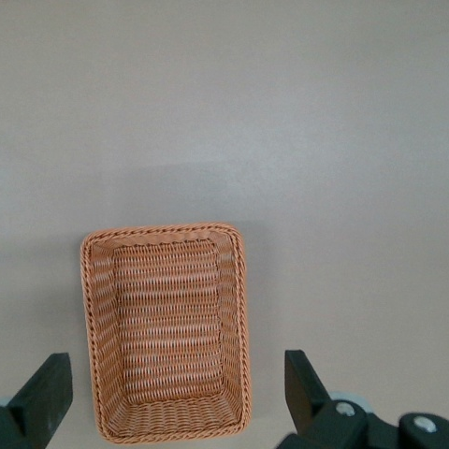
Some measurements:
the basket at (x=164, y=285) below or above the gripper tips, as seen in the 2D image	above
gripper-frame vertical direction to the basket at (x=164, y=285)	down
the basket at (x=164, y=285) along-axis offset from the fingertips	43 cm
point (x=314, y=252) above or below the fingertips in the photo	above
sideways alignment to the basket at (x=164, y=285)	left 5 cm
